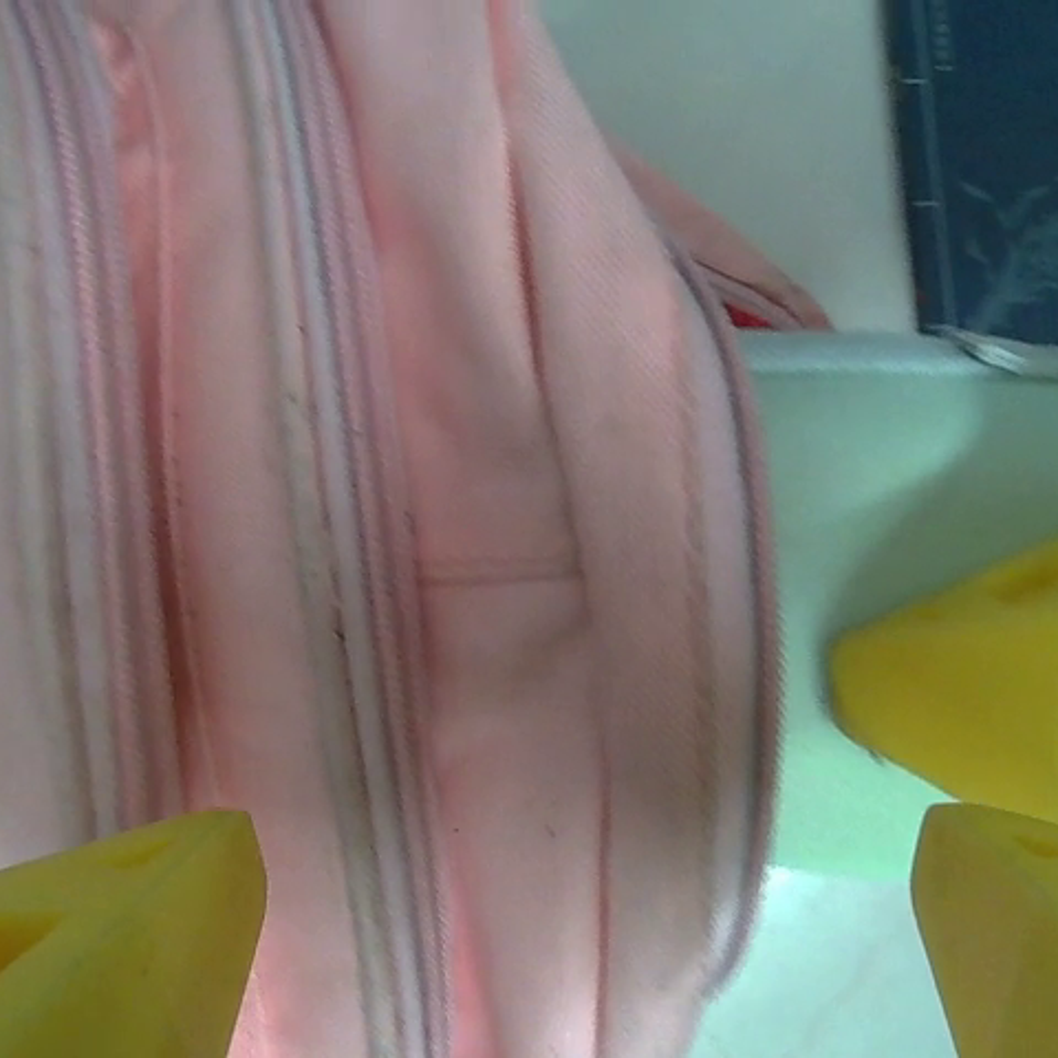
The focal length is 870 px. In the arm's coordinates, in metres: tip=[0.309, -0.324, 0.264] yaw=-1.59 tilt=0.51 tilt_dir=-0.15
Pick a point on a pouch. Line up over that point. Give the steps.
Pouch: at (508, 486)
Spot straight below the gripper: (586, 838)
Offset right in the picture ≈ -0.008 m
Offset up in the picture ≈ 0.040 m
Picture right, in the arm's axes = (cos(yaw), sin(yaw)) = (cos(-1.59), sin(-1.59)) = (-0.019, -1.000)
Picture up, in the arm's axes = (-sin(yaw), cos(yaw)) = (1.000, -0.019)
Move = offset right * picture right + offset up * picture up = -0.008 * (-0.019, -1.000) + 0.040 * (1.000, -0.019) = (0.040, 0.007) m
Goal = tip + move = (0.309, -0.324) + (0.040, 0.007) = (0.349, -0.317) m
Distance to move = sqrt(0.040^2 + 0.007^2) = 0.041 m
Lined up to begin with (within 0.02 m)? 0.041 >= 0.02, so no
